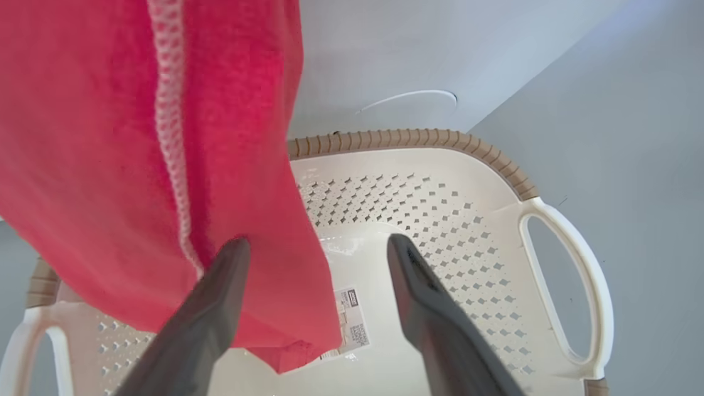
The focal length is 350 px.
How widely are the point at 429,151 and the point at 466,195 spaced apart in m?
0.05

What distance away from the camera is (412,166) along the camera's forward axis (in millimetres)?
234

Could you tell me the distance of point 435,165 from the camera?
0.754 feet

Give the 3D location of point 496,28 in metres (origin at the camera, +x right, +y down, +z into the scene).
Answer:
(0.077, -0.091, 0.186)

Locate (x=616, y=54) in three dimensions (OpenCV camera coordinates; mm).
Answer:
(370, -201, 493)

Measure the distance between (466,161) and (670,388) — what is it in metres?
0.38

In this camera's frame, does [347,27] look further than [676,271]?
No

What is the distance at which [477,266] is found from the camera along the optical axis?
10.32 inches

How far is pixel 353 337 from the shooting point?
11.60 inches

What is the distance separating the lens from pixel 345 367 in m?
0.29

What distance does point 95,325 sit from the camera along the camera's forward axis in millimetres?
186

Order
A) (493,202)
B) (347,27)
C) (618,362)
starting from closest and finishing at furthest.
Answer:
1. (347,27)
2. (493,202)
3. (618,362)

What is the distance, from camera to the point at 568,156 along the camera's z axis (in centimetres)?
41.6

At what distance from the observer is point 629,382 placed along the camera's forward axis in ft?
1.19

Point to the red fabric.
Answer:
(87,115)

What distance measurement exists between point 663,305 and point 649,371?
0.248 ft

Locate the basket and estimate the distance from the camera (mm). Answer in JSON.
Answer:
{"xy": [442, 186], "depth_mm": 248}

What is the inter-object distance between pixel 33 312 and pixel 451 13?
23.3 cm

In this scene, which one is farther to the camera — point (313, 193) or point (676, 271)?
point (676, 271)
